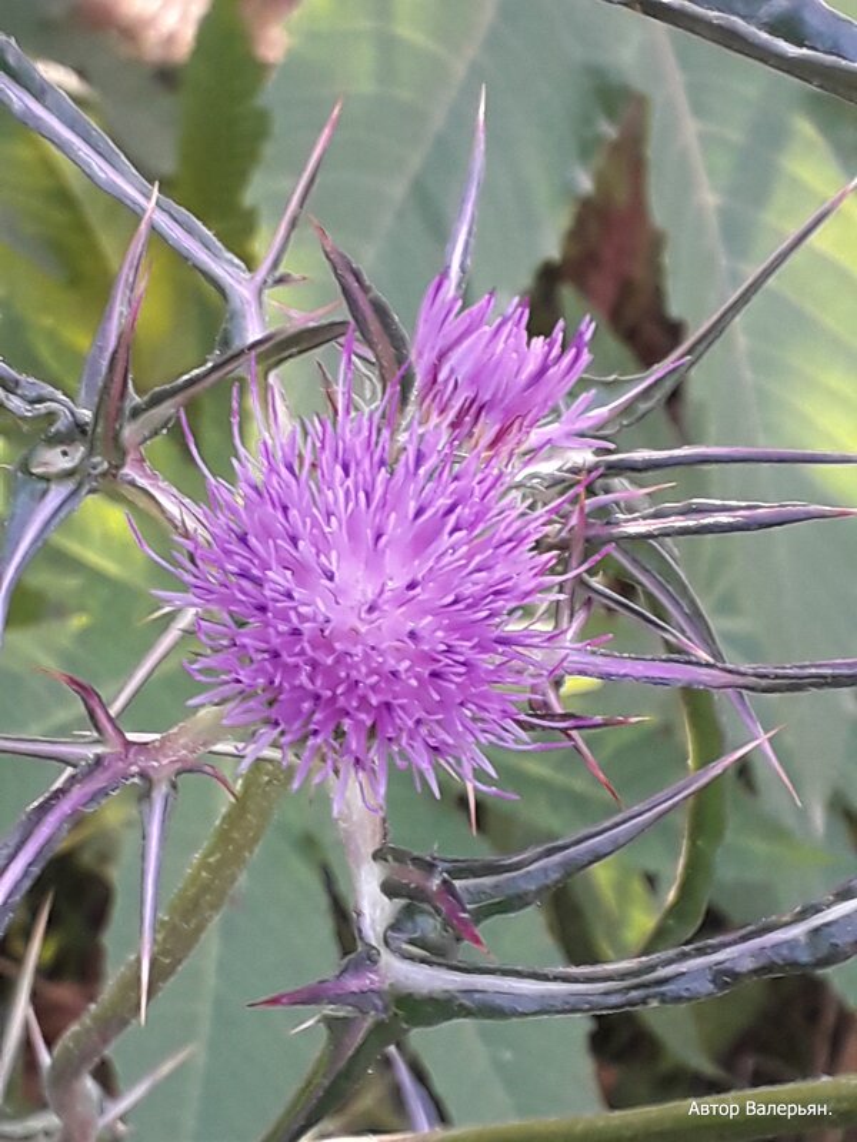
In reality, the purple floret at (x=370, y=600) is 1.1 inches wide.
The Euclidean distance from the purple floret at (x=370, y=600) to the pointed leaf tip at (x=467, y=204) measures 1.2 inches.
